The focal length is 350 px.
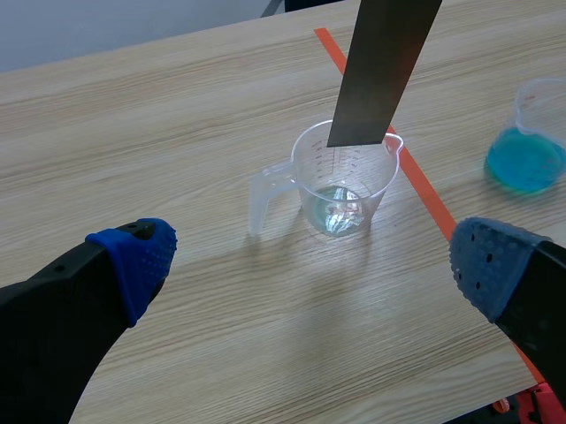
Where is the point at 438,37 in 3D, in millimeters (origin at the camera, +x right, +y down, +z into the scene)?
(231, -276, 523)

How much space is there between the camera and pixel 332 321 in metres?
0.319

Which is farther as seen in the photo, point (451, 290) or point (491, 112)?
point (491, 112)

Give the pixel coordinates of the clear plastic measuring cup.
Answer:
(347, 181)

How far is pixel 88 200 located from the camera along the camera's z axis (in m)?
0.397

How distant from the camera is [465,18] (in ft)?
1.790

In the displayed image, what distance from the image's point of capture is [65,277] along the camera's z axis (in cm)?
7.1

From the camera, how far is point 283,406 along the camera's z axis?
287mm

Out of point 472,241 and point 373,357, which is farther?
point 373,357

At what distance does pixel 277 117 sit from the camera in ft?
1.476

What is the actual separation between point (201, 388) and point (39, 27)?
780mm

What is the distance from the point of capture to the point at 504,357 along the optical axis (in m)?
0.299

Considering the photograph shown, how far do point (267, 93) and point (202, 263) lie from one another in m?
0.256

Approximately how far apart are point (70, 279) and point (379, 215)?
333 mm

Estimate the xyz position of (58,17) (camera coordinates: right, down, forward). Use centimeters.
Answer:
(-47.5, -42.2, 71.9)

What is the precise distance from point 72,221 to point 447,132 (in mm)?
451

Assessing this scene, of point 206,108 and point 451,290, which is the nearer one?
point 451,290

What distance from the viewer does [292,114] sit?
1.482 feet
